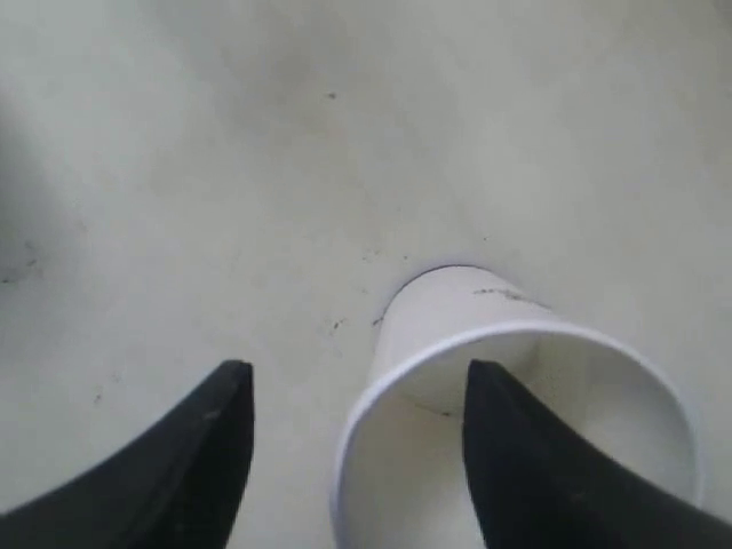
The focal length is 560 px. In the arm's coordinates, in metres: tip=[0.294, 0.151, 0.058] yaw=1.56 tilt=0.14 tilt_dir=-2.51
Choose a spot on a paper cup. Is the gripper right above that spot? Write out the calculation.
Paper cup: at (435, 315)
Spot straight below the gripper: (361, 400)
Error right in the image ≈ 0.016 m
Error up in the image ≈ 0.015 m
Image right, in the arm's axes = (cos(yaw), sin(yaw)) = (cos(1.56), sin(1.56)) = (0.011, 1.000)
Image up, in the arm's axes = (-sin(yaw), cos(yaw)) = (-1.000, 0.011)
Move = error right × image right + error up × image up = 0.016 × (0.011, 1.000) + 0.015 × (-1.000, 0.011) = (-0.015, 0.016) m
Goal = tip + move = (0.294, 0.151) + (-0.015, 0.016) = (0.279, 0.167) m
Distance to move = √((-0.015)² + 0.016²) = 0.022 m
Lined up (within 0.02 m)? 0.022 ≥ 0.02, so no
